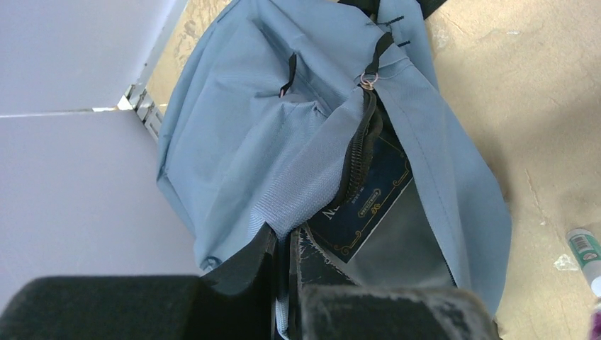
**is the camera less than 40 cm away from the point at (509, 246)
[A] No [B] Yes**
B

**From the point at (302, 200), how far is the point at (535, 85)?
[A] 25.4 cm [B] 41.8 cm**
A

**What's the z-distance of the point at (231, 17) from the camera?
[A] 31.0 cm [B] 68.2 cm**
A

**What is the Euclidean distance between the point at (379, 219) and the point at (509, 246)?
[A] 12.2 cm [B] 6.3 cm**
A

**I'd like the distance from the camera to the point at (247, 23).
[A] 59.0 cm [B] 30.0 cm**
B

